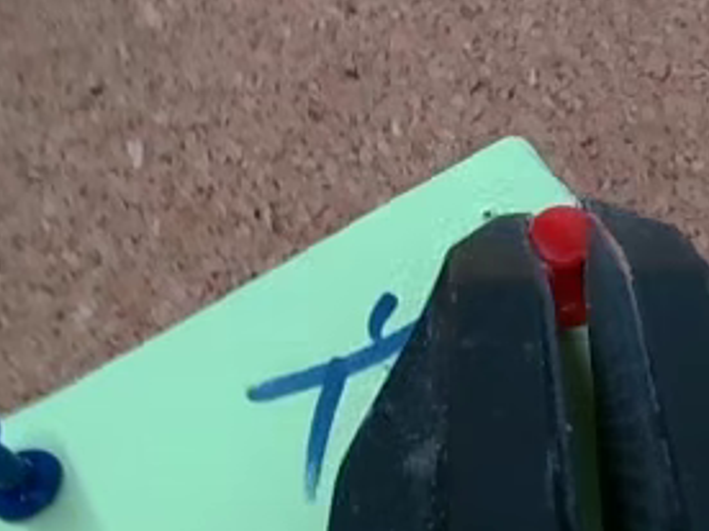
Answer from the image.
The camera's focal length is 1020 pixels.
The surface at <199, 391> — depth in meters?
Answer: Approx. 0.114 meters
So how far away from us is the surface at <201, 332> in this picture in meters?
Answer: Approx. 0.118 meters
depth of the surface at <638, 121>
Answer in meters.
Answer: Approx. 0.121 meters
How far away from the viewer does the surface at <204, 278> sit in meters?
Answer: Approx. 0.122 meters
What depth would a depth sensor at the camera report for the surface at <676, 260> in meters?
Answer: Approx. 0.082 meters
Depth to the surface at <224, 173>, please. Answer in meters.
Answer: Approx. 0.130 meters
